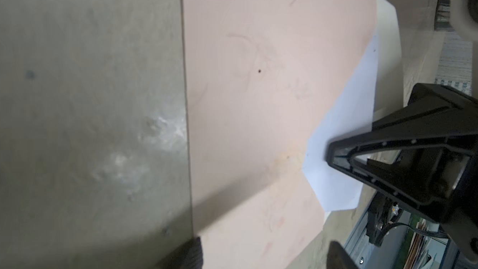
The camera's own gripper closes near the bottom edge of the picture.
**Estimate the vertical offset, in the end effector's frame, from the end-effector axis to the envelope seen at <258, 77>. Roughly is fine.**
6 centimeters up

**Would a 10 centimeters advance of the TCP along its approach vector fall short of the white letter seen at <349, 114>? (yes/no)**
no

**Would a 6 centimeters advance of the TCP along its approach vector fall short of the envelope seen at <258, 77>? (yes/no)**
no

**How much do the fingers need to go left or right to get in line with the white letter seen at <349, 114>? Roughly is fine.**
6 centimeters right

